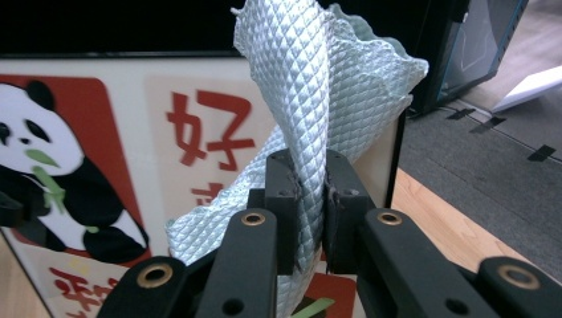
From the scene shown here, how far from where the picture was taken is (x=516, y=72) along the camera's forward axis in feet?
5.724

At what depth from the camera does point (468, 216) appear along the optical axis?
1.091 m

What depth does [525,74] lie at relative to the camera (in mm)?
1722

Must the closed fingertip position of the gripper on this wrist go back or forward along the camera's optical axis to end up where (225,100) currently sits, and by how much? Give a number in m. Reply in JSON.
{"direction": "forward", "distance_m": 0.026}

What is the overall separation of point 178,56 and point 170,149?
0.166ft

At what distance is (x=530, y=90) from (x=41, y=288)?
1.924 meters

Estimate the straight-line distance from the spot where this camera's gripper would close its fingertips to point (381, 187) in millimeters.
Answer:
48

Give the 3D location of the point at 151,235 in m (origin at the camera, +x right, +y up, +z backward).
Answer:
(-0.087, -0.052, -0.194)

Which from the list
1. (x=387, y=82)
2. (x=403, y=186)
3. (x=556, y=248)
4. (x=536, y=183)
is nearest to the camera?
(x=387, y=82)

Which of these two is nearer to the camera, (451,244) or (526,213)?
(451,244)

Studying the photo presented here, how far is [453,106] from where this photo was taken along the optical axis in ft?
5.156

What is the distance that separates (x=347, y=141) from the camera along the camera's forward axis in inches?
3.96

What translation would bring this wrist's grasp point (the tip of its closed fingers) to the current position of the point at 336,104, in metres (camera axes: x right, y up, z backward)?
(0.011, 0.026, 0.012)

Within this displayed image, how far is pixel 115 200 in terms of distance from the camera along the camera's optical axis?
0.188m

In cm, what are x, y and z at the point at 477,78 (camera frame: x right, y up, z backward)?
(112.4, 45.6, -162.6)

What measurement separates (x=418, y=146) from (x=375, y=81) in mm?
1437

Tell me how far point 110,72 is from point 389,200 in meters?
0.155

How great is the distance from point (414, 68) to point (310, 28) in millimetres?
50

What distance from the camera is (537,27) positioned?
2114mm

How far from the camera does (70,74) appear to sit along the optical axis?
154mm

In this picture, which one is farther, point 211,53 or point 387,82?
point 211,53

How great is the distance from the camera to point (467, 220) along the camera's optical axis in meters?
0.374

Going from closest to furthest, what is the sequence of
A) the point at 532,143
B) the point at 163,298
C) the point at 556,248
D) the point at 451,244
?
the point at 163,298
the point at 451,244
the point at 556,248
the point at 532,143

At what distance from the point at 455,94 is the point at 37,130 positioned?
184.0cm

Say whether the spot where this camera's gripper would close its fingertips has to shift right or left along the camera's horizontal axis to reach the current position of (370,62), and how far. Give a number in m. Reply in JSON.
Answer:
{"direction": "right", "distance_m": 0.023}

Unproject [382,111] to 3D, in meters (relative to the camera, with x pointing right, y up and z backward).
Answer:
(0.035, 0.016, -0.098)

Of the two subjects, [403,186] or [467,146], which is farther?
[467,146]
